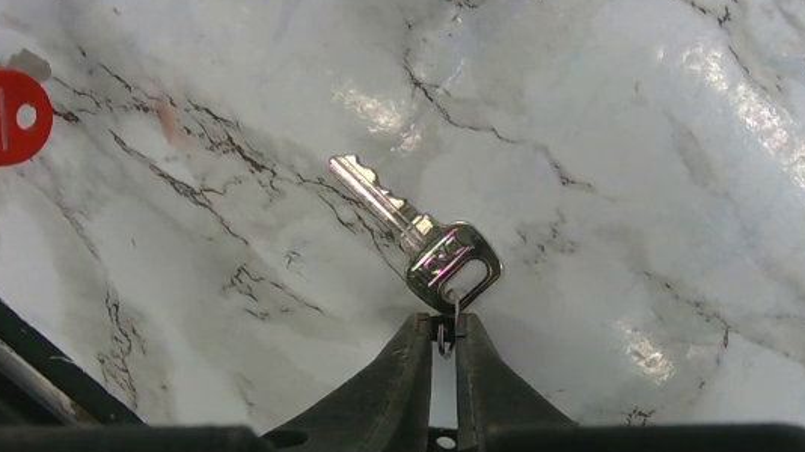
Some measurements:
- Where should a text box go to avoid covering the red tag at (15, 106), right or left?
- Right.
- If a robot told to pick up whichever of the key at (437, 246) or the red tag at (15, 106) is on the right grabbed the wrong one, which did it grab?
- The red tag.
